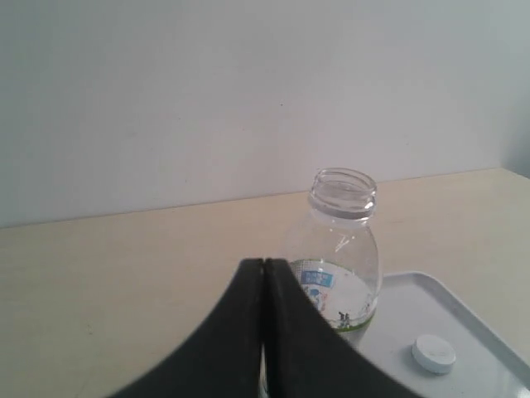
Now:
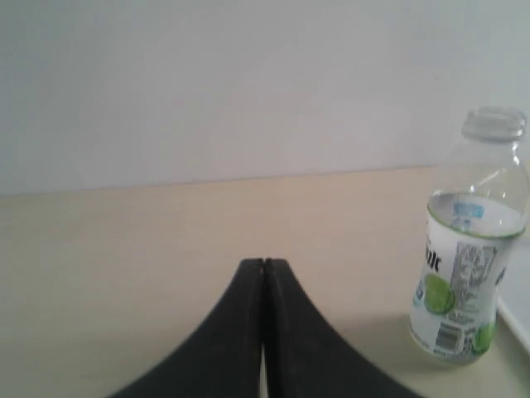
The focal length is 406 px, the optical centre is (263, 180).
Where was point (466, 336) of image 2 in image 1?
out of view
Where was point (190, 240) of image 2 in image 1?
out of view
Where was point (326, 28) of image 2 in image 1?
[160, 46]
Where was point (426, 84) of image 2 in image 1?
[271, 114]
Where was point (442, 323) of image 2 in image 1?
out of view
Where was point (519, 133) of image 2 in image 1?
[369, 206]
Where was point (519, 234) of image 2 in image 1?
[369, 319]
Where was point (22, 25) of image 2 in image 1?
out of view
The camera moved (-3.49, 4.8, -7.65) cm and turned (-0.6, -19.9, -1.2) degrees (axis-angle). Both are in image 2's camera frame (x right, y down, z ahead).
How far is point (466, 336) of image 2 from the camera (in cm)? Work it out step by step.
Match in image 1: out of view, so can't triangulate
Estimated depth: about 34.9 cm
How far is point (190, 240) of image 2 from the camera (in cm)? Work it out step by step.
Match in image 1: out of view, so can't triangulate
Estimated depth: about 54.7 cm
